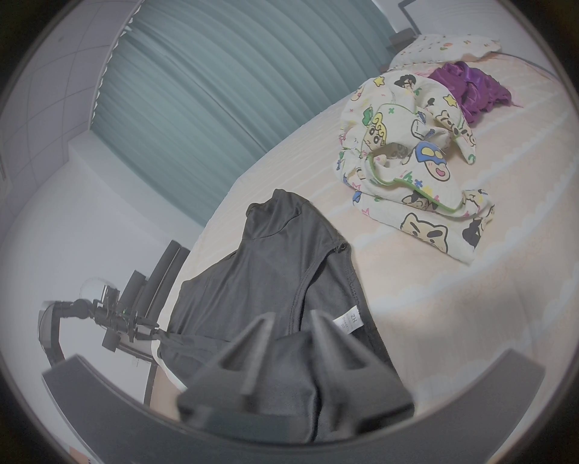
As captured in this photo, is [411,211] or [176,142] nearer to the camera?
[411,211]

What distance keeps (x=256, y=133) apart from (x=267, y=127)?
132 mm

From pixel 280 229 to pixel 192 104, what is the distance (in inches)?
71.10

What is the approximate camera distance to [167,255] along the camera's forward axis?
1802 millimetres

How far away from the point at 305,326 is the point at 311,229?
12.9 centimetres

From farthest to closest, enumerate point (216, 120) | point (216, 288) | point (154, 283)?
point (154, 283) → point (216, 120) → point (216, 288)

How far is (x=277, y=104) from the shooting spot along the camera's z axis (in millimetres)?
1167

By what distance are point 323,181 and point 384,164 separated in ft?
0.583

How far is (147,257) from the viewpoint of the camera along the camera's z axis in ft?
5.339

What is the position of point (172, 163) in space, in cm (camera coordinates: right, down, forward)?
(-153.5, -89.2, 165.4)

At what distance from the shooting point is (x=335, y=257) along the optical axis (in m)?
0.175

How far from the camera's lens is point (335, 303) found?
148mm

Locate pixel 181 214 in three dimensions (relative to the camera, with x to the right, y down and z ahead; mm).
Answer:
(-1753, -293, 2239)

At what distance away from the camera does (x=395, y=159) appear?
145mm

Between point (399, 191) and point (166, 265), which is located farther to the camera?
point (166, 265)

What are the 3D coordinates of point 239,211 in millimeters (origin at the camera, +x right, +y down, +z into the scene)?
(-202, -85, 614)

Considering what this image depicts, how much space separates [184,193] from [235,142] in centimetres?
119.1

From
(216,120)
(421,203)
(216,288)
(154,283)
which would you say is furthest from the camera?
(154,283)

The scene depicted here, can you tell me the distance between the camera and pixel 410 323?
0.312 ft

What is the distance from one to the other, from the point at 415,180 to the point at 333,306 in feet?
0.466

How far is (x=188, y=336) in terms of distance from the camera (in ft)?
0.851

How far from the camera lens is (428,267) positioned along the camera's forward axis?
0.110m
